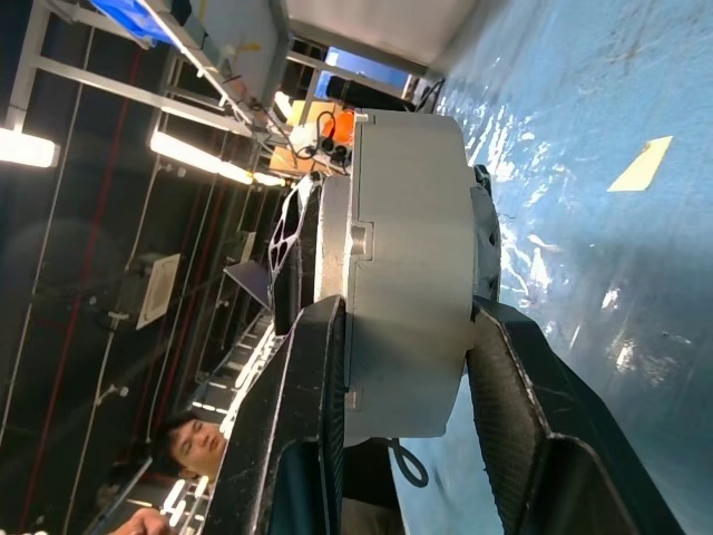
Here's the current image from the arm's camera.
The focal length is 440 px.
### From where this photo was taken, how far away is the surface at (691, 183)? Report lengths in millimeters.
165 mm from the camera.

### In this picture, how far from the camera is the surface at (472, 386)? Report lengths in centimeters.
Around 9.0 cm.

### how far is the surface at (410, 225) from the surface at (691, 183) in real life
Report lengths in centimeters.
Roughly 14.1 cm in a straight line.

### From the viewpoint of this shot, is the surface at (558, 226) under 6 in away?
no

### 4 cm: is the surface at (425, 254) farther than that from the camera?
yes

